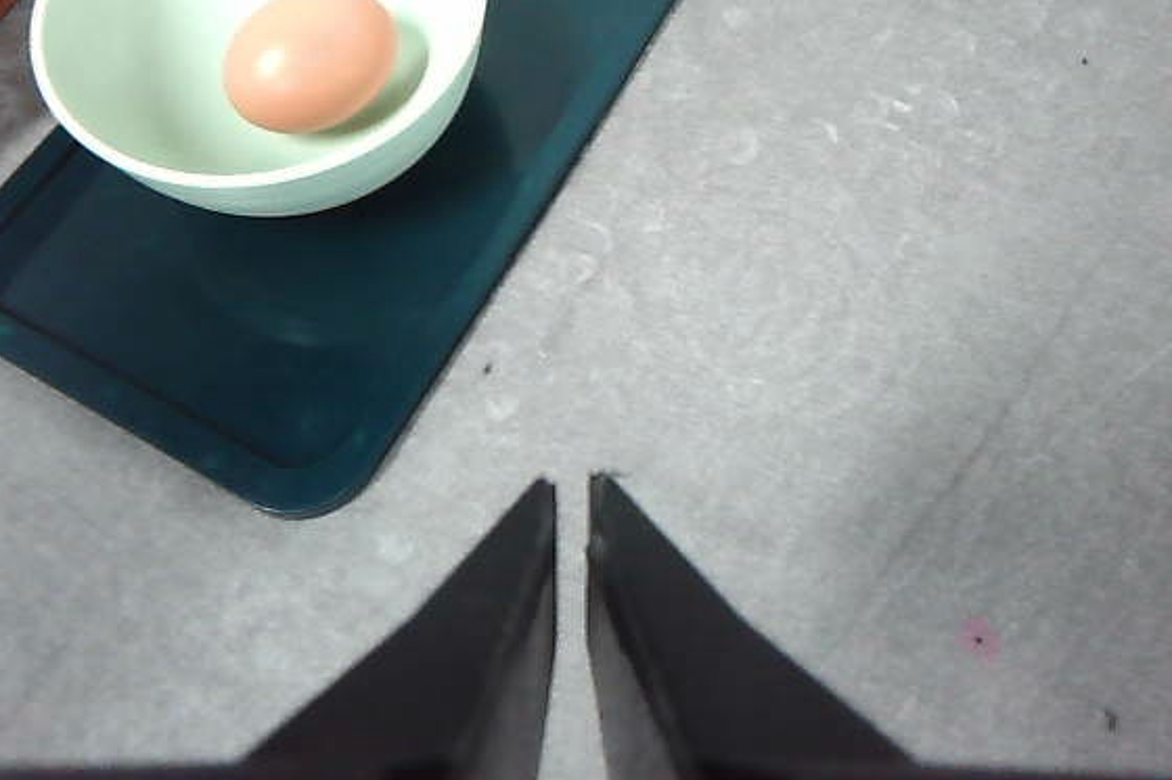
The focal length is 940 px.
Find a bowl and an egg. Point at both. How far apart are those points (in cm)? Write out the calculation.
Bowl: pixel (155, 13), depth ≈ 31.2 cm
Egg: pixel (310, 57), depth ≈ 29.0 cm
Offset across the image ≈ 6.0 cm
Depth offset = 31.2 − 29.0 = 2.2 cm
Straight-line distance = √(offset across the image² + depth offset²) = √(6.0² + 2.2²) = 6.4 cm
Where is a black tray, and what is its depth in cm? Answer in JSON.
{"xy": [490, 116], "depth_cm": 33.1}
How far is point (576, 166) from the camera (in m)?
0.325
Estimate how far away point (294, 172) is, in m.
0.256
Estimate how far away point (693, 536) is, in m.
0.273
